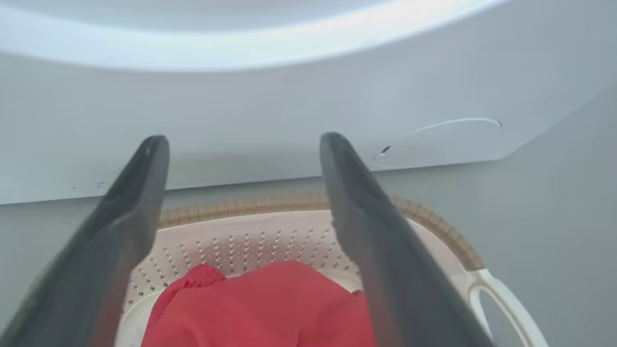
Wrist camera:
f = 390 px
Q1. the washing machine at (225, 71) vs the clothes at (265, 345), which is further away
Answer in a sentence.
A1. The farther one is the clothes.

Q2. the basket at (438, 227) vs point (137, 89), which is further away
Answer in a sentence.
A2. The farther one is the basket at (438, 227).

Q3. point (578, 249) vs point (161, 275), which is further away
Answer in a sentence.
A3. The farther one is point (578, 249).

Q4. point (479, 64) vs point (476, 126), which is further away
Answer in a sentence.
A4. The farther one is point (476, 126).

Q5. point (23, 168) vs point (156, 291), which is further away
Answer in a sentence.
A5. The farther one is point (156, 291).

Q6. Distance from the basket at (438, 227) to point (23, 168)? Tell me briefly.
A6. Estimated: 32.2 cm.

